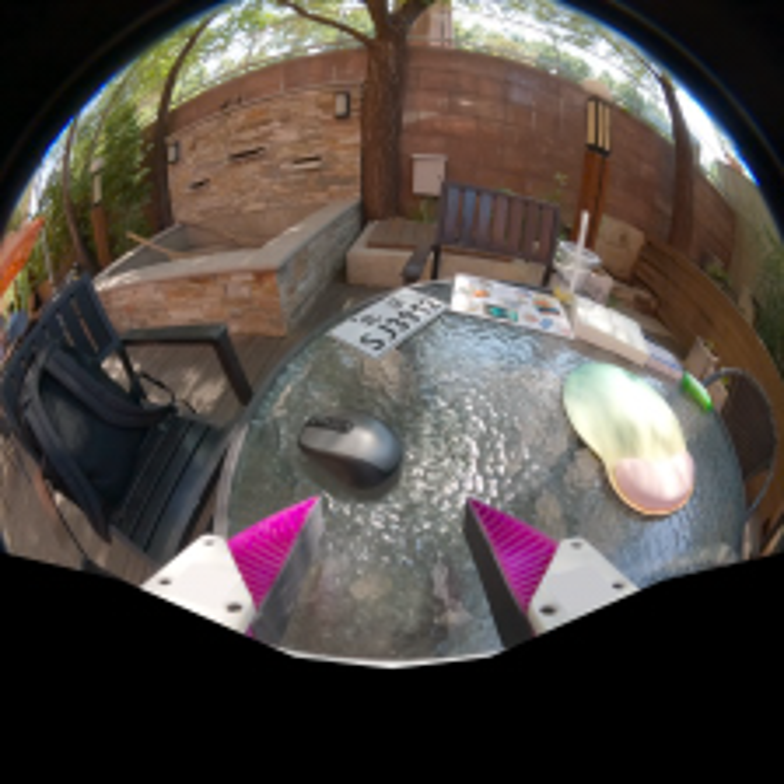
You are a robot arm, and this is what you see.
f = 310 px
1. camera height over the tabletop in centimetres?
The camera is 22.8 centimetres above the tabletop.
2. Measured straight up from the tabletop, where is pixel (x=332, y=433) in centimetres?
Pixel (x=332, y=433) is 2.9 centimetres above the tabletop.
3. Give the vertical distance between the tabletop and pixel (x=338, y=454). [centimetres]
Measured up from the tabletop, pixel (x=338, y=454) is at 2.7 centimetres.
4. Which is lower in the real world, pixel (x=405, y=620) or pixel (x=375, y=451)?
The one that's lower is pixel (x=405, y=620).
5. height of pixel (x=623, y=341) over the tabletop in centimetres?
Relative to the tabletop, the height of pixel (x=623, y=341) is 2.8 centimetres.
